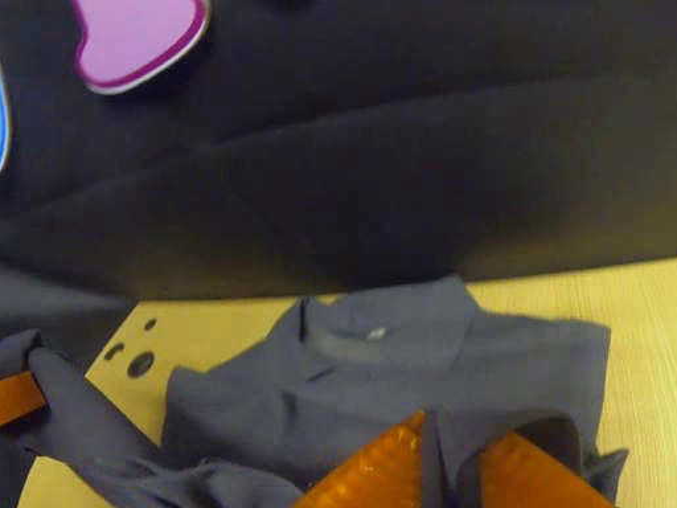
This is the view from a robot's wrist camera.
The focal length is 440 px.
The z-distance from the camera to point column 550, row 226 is 30 centimetres.
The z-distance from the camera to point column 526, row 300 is 37 centimetres.
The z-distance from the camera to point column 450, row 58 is 20 centimetres.
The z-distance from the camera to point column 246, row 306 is 55 centimetres.
